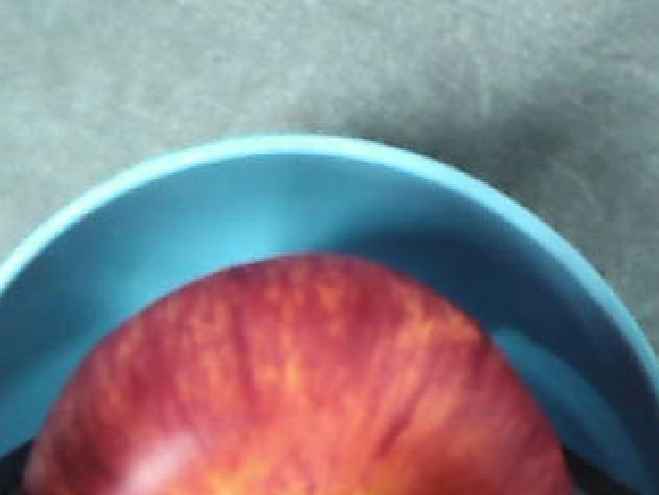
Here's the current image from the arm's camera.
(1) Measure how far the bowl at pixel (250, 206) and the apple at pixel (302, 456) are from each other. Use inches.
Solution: 2.9 inches
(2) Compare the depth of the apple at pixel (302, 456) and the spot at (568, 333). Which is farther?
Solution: the spot at (568, 333)
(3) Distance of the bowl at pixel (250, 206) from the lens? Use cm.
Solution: 15.0 centimeters
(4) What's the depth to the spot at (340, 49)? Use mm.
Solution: 182 millimeters
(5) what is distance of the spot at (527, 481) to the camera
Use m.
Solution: 0.091 meters
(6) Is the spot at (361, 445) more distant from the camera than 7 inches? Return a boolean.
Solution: false
